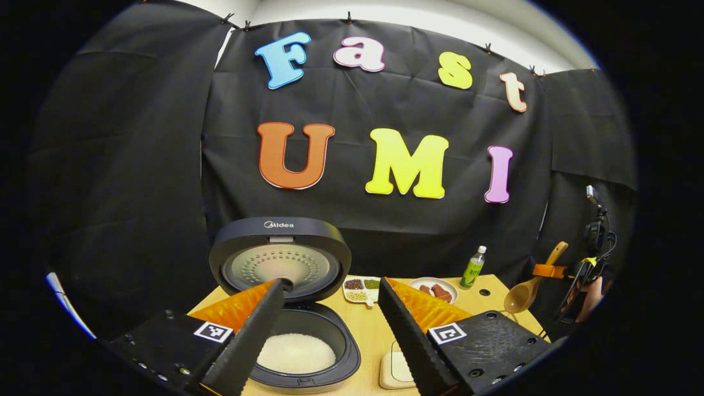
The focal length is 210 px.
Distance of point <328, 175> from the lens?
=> 0.772 metres.
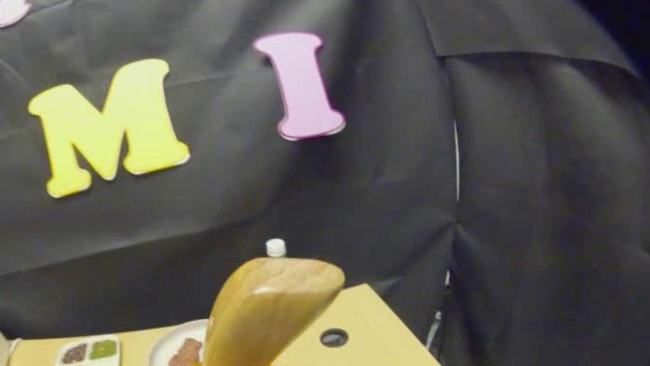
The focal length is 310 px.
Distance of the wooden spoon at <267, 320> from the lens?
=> 0.079 metres.
